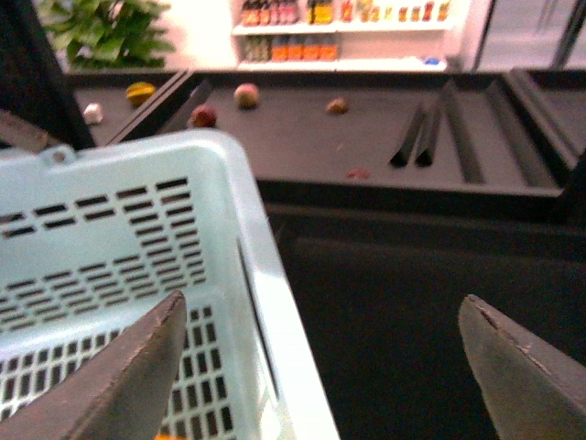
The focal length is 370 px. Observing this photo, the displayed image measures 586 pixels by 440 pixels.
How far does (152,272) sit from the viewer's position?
353mm

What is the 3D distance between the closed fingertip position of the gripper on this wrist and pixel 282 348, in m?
0.090

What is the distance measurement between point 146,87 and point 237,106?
1.217 ft

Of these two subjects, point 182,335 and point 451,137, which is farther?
point 451,137

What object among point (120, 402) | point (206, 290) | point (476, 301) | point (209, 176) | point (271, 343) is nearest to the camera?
point (120, 402)

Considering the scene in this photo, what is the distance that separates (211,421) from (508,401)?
0.310 meters

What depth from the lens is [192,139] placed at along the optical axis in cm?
27.6

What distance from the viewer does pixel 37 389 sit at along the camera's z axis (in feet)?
1.151

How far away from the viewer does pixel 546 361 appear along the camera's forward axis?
2.86 inches

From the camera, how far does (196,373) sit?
350 mm

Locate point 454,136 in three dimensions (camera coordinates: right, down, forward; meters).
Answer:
(0.466, -0.255, 1.049)

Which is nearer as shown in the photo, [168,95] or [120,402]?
[120,402]

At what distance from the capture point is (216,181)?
287mm

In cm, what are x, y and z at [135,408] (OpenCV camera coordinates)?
(-3.2, 3.7, 7.2)

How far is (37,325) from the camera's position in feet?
1.188

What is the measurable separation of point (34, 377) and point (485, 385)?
415 mm

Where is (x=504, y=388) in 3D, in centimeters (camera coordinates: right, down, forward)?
(4.8, 3.7, 8.2)

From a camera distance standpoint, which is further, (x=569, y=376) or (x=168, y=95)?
(x=168, y=95)

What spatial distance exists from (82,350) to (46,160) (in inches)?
8.45

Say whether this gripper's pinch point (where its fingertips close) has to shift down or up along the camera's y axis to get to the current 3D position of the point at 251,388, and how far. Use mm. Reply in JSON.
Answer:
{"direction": "down", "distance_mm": 126}

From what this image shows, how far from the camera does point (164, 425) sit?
1.052ft

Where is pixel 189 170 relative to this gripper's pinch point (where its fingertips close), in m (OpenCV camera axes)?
(-0.090, -0.065, 0.186)

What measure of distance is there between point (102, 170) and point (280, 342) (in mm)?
187

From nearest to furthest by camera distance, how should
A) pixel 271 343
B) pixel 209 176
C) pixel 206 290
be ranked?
pixel 271 343 < pixel 209 176 < pixel 206 290

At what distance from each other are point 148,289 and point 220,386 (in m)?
0.120

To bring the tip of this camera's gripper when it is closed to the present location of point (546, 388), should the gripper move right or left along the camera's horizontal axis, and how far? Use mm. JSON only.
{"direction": "right", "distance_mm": 42}

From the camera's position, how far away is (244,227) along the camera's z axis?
22.7 centimetres
